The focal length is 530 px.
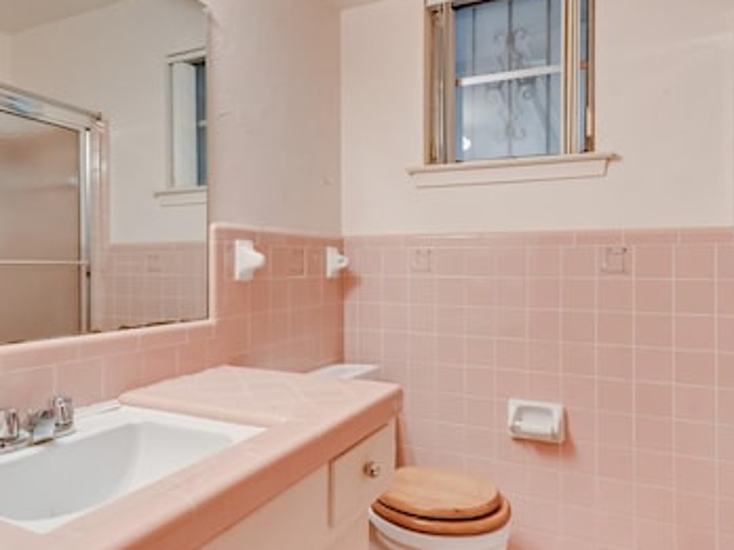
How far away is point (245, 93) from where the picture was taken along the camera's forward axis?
5.21 ft

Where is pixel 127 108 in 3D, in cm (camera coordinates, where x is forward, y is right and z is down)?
(122, -57, -39)

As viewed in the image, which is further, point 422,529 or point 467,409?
point 467,409

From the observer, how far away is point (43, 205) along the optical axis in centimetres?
106

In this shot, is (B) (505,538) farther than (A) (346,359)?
No

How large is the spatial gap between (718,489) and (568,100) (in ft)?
4.39

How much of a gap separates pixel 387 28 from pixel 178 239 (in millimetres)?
1283

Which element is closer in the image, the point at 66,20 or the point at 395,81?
the point at 66,20

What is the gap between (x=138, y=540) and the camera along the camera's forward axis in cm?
52

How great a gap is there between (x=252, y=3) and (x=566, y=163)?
3.78 feet

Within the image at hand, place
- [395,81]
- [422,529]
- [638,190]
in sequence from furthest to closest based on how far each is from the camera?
[395,81] > [638,190] > [422,529]

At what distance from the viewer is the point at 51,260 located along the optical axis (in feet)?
3.50

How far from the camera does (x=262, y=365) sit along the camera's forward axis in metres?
1.63

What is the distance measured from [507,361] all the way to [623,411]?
1.29 ft

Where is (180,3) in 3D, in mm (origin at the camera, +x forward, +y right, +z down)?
(1361, -491, -714)

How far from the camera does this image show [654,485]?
5.65ft

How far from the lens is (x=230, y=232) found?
151 centimetres

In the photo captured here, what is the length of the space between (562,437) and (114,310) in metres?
1.46

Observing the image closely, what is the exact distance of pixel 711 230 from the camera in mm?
1634

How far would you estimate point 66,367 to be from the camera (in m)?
1.03

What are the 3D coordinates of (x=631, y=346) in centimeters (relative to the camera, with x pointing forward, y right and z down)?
(174, 86, 23)

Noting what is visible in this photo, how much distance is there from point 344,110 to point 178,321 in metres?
1.21

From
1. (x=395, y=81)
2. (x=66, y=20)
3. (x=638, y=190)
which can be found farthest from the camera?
(x=395, y=81)
